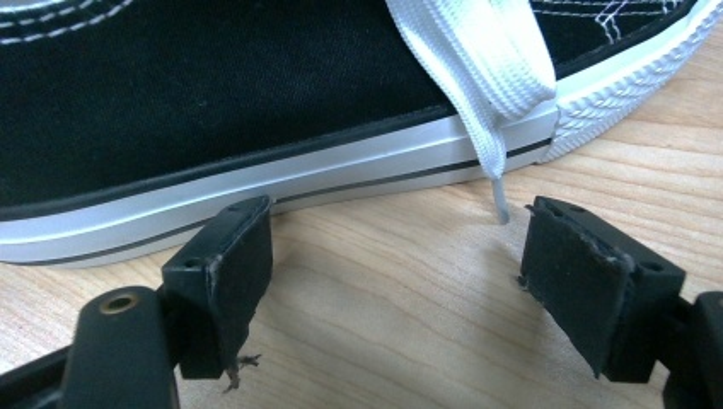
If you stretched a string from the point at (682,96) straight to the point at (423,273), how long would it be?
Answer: 12.2 centimetres.
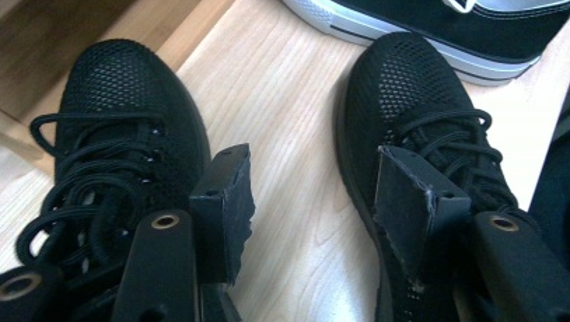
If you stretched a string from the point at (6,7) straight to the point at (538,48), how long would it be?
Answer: 45.7 centimetres.
